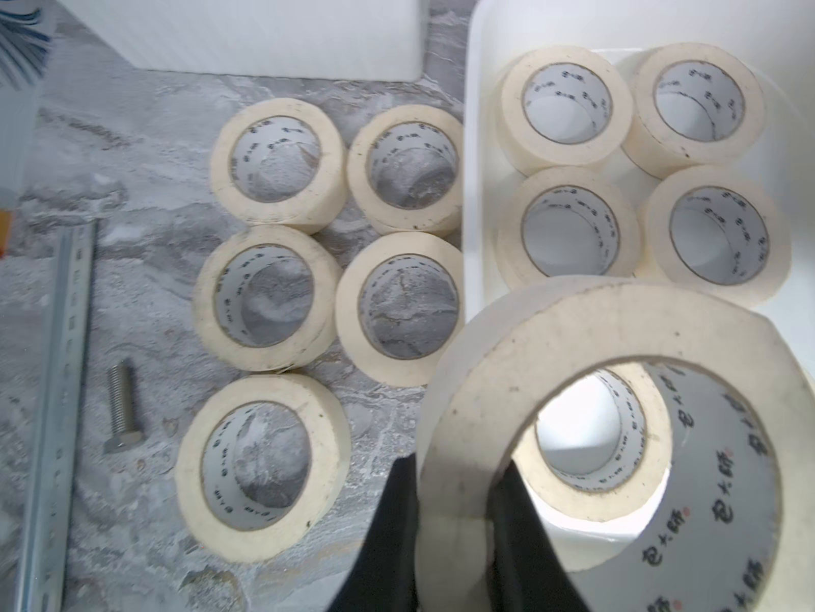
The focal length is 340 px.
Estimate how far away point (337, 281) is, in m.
0.280
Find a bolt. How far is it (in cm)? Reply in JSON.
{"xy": [126, 436], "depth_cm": 26.6}
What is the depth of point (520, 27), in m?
0.310
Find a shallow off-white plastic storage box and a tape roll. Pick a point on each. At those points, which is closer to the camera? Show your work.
Shallow off-white plastic storage box: at (306, 39), depth: about 30.4 cm
Tape roll: at (245, 530), depth: about 23.5 cm
Comparison: 23.5 < 30.4
Answer: tape roll
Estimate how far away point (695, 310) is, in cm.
7.3
